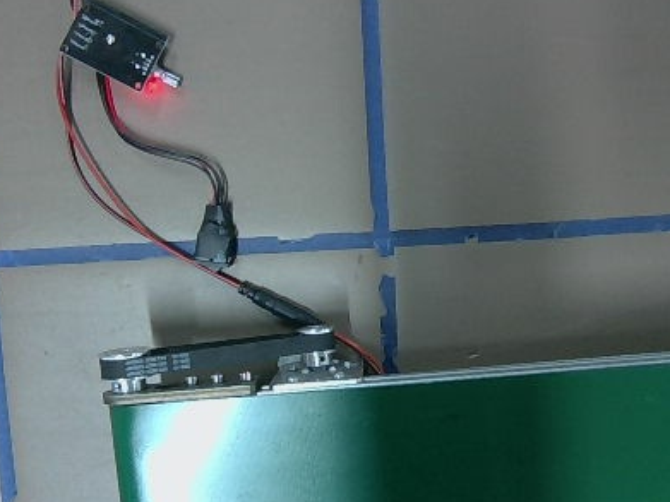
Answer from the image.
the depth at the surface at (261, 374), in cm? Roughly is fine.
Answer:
Estimated at 44 centimetres.
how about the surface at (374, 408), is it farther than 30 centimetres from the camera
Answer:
Yep.
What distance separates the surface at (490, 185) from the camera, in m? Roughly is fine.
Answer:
I'd say 0.47 metres.
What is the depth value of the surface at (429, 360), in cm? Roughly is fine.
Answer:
Looks like 48 centimetres.
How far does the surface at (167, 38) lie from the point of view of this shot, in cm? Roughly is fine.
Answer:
I'd say 47 centimetres.
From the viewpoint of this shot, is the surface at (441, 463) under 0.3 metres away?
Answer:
Nope.
